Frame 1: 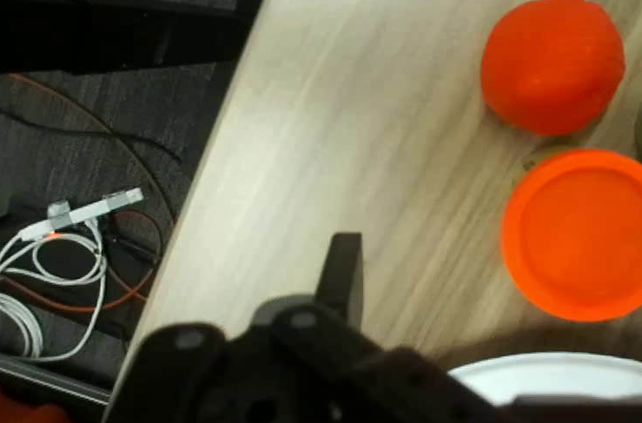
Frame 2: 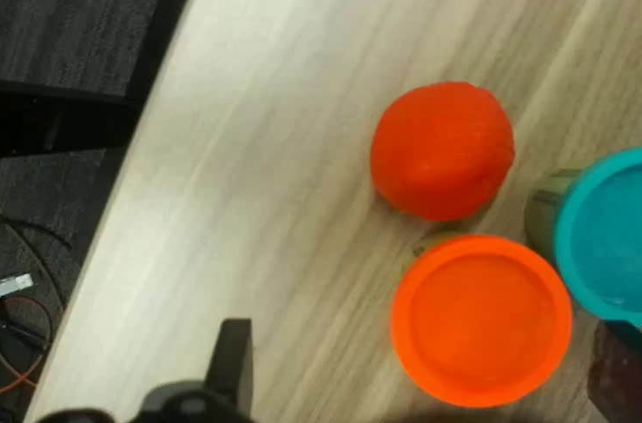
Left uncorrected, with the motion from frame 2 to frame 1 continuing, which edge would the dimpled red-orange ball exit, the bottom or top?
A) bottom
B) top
B
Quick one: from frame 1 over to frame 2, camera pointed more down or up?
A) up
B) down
A
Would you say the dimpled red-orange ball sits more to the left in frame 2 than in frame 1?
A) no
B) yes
B
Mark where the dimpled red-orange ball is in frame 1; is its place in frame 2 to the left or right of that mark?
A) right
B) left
B
